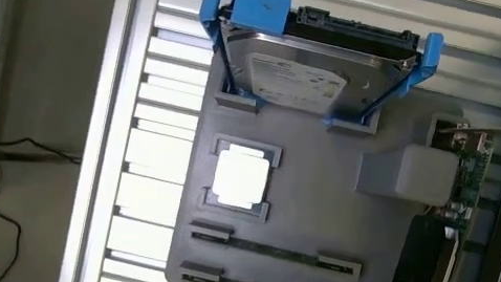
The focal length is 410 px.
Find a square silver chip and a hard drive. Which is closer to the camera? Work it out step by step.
Square silver chip: at (239, 177), depth ~ 34.0 cm
Hard drive: at (313, 68), depth ~ 22.9 cm
Comparison: 22.9 < 34.0
Answer: hard drive
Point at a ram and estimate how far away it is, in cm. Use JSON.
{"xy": [275, 253], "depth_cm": 35.6}
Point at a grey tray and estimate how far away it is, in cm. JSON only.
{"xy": [329, 214], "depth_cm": 35.3}
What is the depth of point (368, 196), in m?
0.35
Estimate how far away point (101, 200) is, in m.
0.37
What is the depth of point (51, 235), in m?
1.26
